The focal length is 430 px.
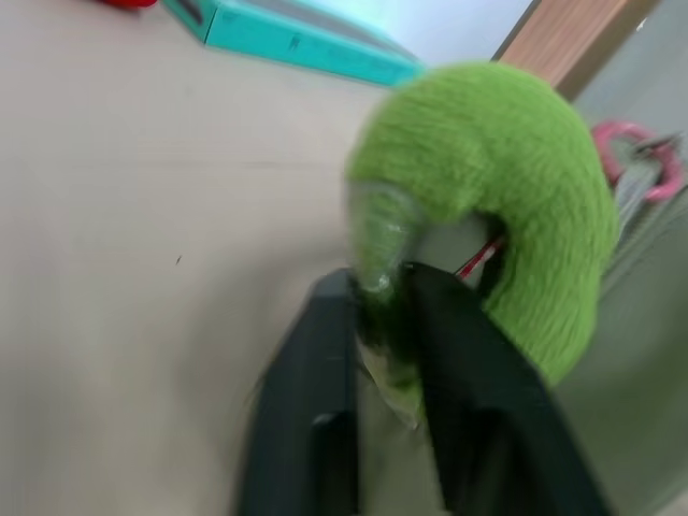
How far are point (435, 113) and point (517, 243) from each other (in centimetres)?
3.1

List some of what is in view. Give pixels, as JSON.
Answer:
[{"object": "lime plush ring", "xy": [506, 172]}]

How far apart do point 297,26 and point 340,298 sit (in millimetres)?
514

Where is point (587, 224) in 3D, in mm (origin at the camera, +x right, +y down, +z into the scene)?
(47, -7, 82)

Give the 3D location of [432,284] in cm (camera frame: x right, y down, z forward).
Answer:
(1.7, 0.5, 8.4)

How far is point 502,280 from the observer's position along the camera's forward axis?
0.290 feet

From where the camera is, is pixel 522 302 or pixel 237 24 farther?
pixel 237 24

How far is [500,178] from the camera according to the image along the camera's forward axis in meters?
0.081

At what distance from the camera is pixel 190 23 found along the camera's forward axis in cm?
44.5

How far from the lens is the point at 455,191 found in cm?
8.0

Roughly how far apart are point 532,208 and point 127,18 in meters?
0.452

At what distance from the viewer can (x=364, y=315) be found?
0.090 meters

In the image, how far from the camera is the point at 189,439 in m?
0.148

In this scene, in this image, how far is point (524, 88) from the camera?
81 mm

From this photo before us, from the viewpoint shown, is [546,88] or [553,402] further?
[546,88]

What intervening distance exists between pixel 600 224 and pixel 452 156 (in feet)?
0.108

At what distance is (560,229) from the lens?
0.271 feet

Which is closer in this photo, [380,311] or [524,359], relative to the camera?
[524,359]
